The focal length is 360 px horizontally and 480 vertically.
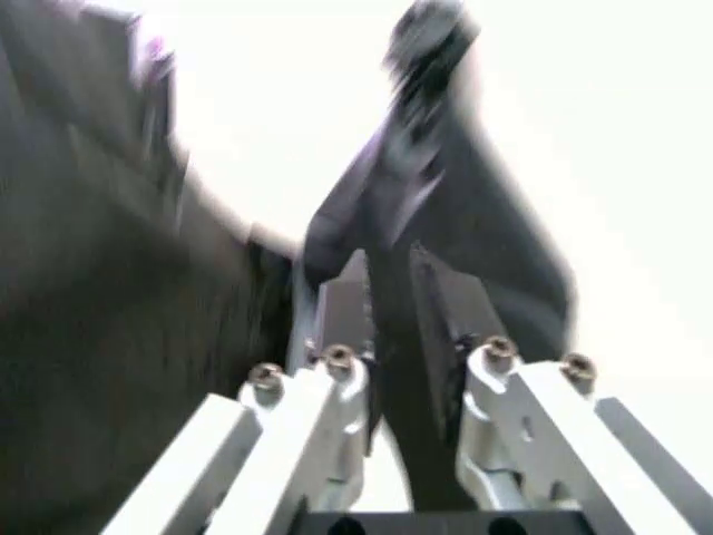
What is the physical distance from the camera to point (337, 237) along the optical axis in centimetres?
40.9
